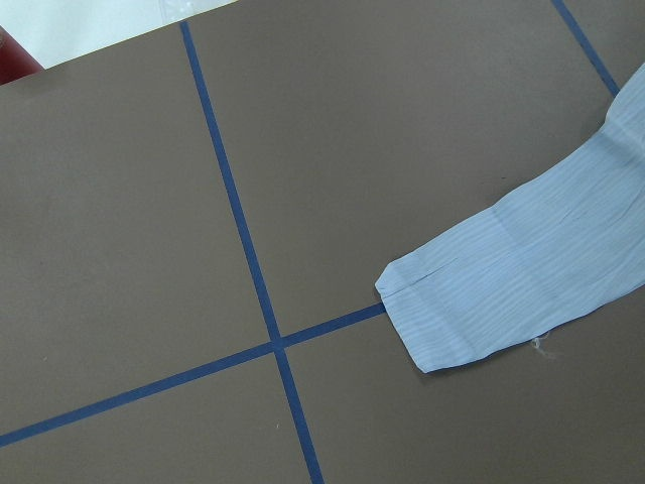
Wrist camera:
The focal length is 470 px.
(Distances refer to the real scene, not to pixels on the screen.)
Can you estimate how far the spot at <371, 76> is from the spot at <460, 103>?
About 9.9 centimetres, straight-line.

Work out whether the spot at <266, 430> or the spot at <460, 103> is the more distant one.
I think the spot at <460, 103>.

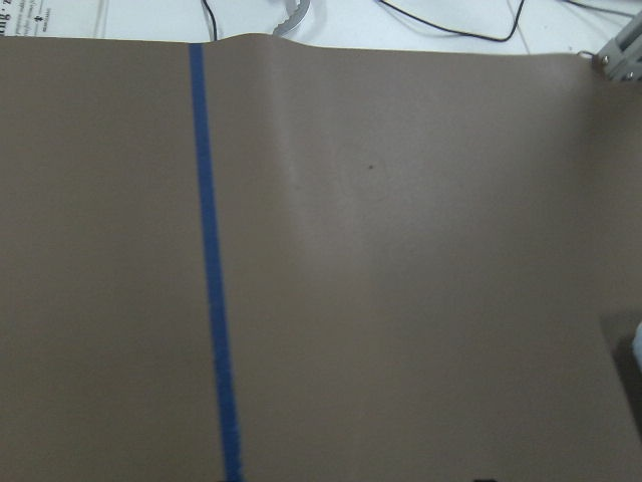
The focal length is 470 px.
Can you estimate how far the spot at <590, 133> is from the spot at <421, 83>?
About 15.9 centimetres, straight-line.

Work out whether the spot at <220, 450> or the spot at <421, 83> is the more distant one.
I think the spot at <421, 83>.

